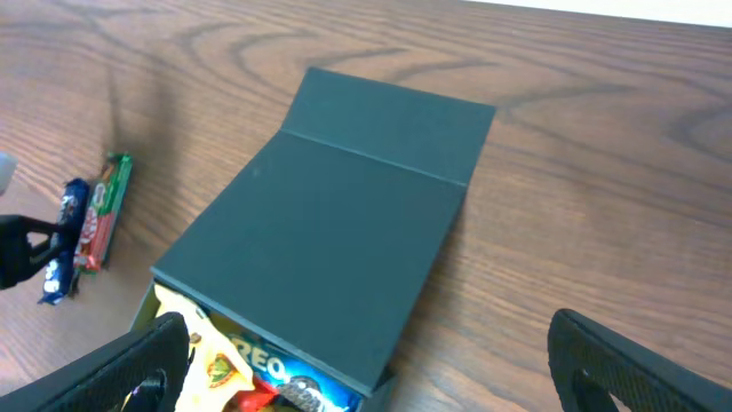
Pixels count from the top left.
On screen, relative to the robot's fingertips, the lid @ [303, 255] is higher.
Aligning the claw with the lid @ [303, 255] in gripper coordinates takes 2 inches left and 3 inches down.
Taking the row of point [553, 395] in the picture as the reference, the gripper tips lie above it.
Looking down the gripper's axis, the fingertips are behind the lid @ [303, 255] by 7 inches.
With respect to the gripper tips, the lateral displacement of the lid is 2 inches left.
